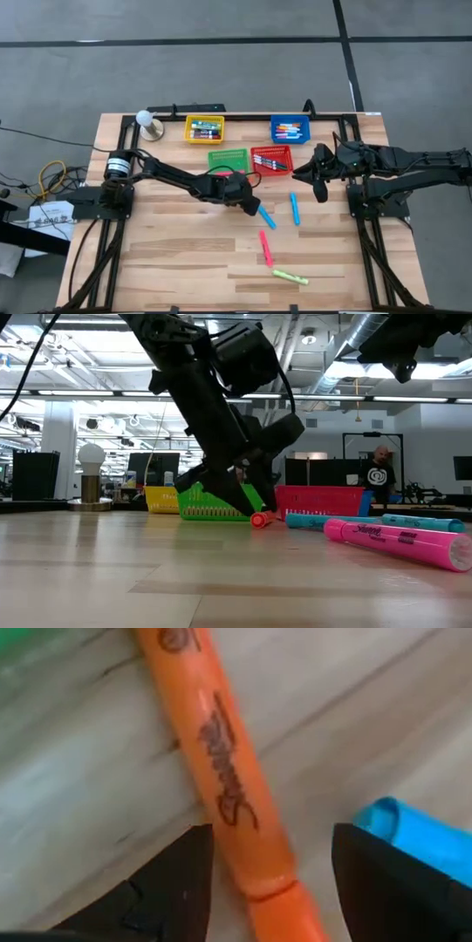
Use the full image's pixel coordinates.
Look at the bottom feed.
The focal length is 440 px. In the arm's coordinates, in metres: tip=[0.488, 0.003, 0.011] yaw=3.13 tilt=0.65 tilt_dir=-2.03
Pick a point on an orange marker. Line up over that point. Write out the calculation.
Orange marker: at (222, 793)
Spot straight below the gripper: (277, 846)
Error right in the picture ≈ -0.014 m
Error up in the picture ≈ 0.013 m
Picture right, in the arm's axes = (cos(yaw), sin(yaw)) = (cos(3.13), sin(3.13)) = (-1.000, 0.012)
Picture up, in the arm's axes = (-sin(yaw), cos(yaw)) = (-0.012, -1.000)
Move = error right × picture right + error up × picture up = -0.014 × (-1.000, 0.012) + 0.013 × (-0.012, -1.000) = (0.014, -0.013) m
Goal = tip + move = (0.488, 0.003) + (0.014, -0.013) = (0.502, -0.010) m
Distance to move = √(0.014² + (-0.013)²) = 0.019 m
Lined up before the move (within 0.02 m)? 0.019 < 0.02, so yes
